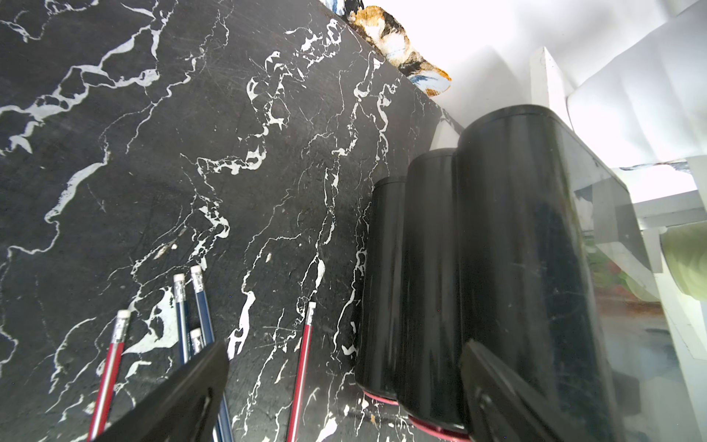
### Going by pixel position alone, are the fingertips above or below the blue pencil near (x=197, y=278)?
below

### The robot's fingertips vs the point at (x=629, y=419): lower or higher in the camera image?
higher

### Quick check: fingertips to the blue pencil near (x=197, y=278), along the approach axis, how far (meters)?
0.09 meters

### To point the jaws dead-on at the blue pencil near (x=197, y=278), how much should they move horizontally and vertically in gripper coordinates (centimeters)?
12 centimeters left; 4 centimeters down

